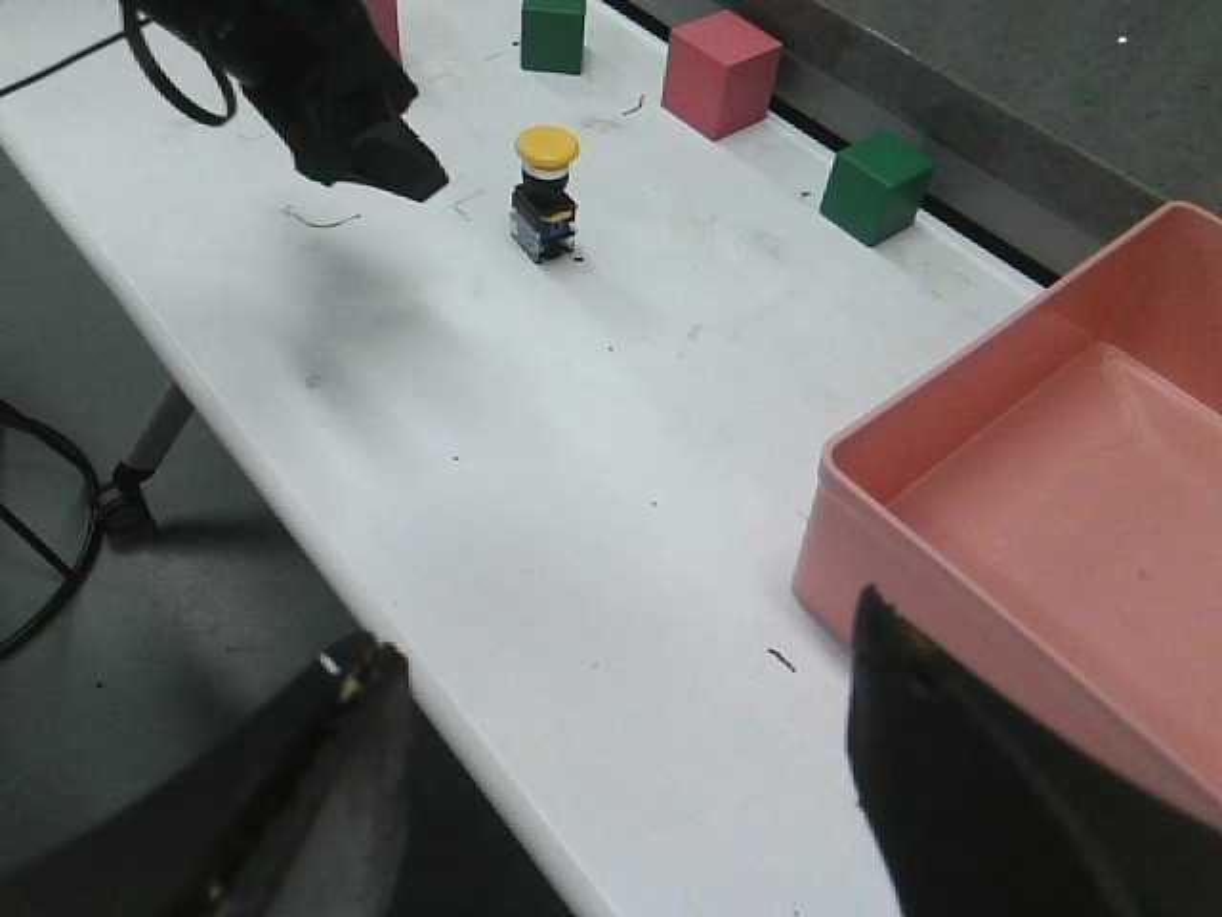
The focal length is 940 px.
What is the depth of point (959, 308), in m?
0.613
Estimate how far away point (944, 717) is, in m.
0.087
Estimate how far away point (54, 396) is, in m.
1.414
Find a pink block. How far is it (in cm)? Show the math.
Pixel: (722, 62)
Edges: (667, 66), (774, 84)
Size in the image = √((774 - 667)² + (84 - 66)²) = 109 px
Actual size ≈ 8.1 cm
Depth = focal length · actual size / size in the image = 940 · 8.1 / 109 = 69.9 cm
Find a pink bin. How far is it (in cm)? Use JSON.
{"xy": [1028, 501], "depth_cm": 51.0}
